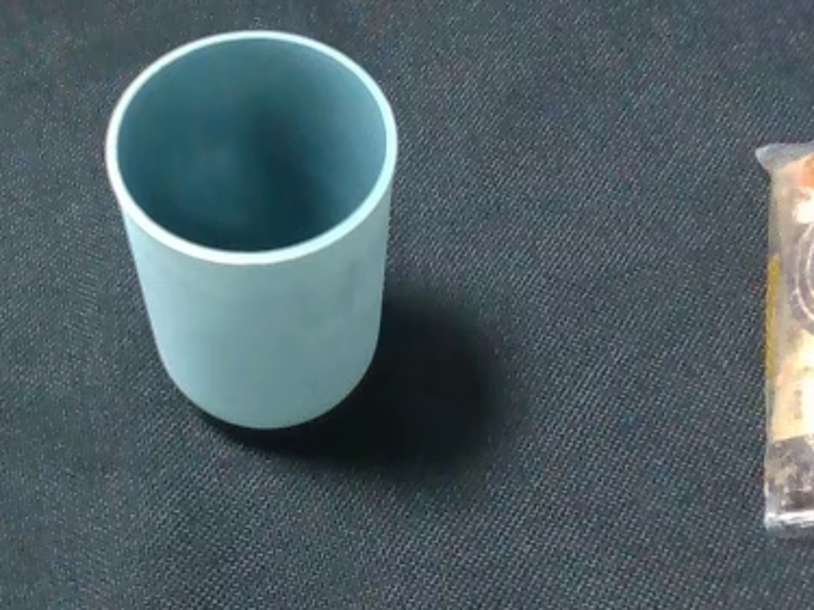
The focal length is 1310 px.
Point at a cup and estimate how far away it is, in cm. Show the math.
Location: (252, 140)
Edge pixels: (251, 31), (251, 426)
Size in pixels = 426 - 31 = 395 px
True size ≈ 11.0 cm
Distance = focal length × true size / size in pixels = 1310 × 11.0 / 395 = 36.5 cm
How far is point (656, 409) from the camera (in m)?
0.39
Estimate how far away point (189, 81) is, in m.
0.34
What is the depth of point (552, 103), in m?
0.45
